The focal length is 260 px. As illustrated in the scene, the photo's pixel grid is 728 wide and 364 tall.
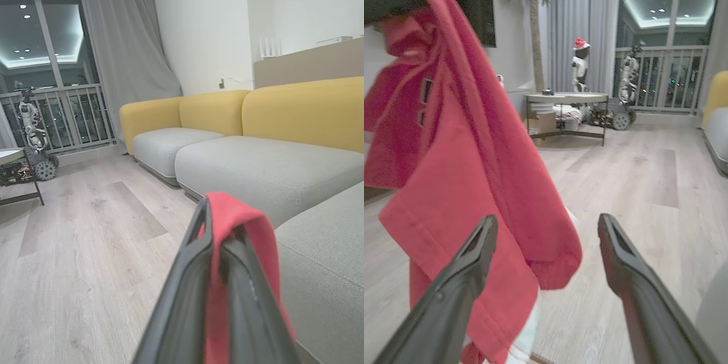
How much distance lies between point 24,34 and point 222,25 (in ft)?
8.95

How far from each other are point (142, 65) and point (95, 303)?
3.30 meters

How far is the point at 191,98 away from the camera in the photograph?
9.398ft

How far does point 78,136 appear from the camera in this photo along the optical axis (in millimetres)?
3940

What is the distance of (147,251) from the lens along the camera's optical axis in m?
1.30

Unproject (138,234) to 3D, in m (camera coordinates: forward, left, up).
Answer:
(1.484, 0.237, -0.291)

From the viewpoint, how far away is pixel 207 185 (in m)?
1.48

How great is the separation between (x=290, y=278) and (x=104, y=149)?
366.8cm

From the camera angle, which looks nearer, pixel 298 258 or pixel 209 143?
pixel 298 258

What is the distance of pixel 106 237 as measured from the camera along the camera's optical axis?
152.5 cm

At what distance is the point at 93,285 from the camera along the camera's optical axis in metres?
1.15

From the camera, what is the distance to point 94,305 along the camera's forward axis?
101.8cm

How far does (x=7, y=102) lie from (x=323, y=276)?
4.06 m

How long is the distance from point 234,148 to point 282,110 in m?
0.47

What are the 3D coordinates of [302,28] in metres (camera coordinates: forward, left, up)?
(1.960, -0.997, 1.303)

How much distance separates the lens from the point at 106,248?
1.41m

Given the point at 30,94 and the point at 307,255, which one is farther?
the point at 30,94

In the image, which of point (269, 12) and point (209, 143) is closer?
point (209, 143)

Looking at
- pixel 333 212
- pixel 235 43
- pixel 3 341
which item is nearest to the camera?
pixel 333 212

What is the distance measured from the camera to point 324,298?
0.47 metres

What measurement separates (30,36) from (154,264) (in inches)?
151.15

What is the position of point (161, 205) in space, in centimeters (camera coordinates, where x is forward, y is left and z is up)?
(181.5, 14.0, -16.2)

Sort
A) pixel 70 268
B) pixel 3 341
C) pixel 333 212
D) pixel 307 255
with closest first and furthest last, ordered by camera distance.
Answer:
pixel 307 255
pixel 333 212
pixel 3 341
pixel 70 268
